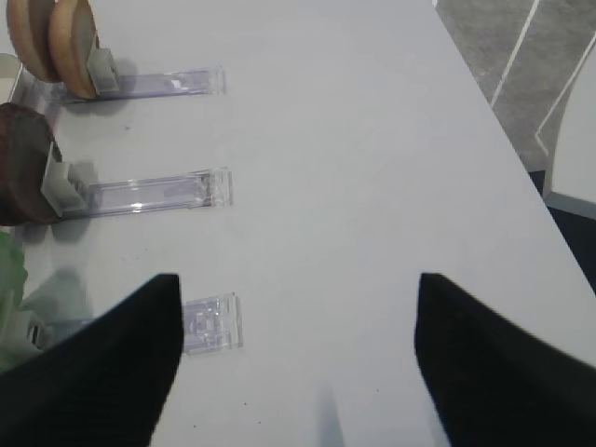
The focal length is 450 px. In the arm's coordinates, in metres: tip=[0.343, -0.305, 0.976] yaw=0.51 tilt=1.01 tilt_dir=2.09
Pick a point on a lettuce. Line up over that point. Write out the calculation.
Lettuce: at (7, 280)
Where the gripper would land: (297, 441)
Error right in the image ≈ -0.182 m
Error up in the image ≈ 0.081 m
Image right, in the arm's axes = (cos(yaw), sin(yaw)) = (cos(0.51), sin(0.51)) = (0.873, 0.488)
Image up, in the arm's axes = (-sin(yaw), cos(yaw)) = (-0.488, 0.873)
Move = error right * image right + error up * image up = -0.182 * (0.873, 0.488) + 0.081 * (-0.488, 0.873) = (-0.198, -0.018) m
Target = tip + move = (0.343, -0.305) + (-0.198, -0.018) = (0.145, -0.323) m
Distance to move = sqrt((-0.198)^2 + (-0.018)^2) = 0.199 m
Already lined up (within 0.02 m)? 0.199 >= 0.02, so no
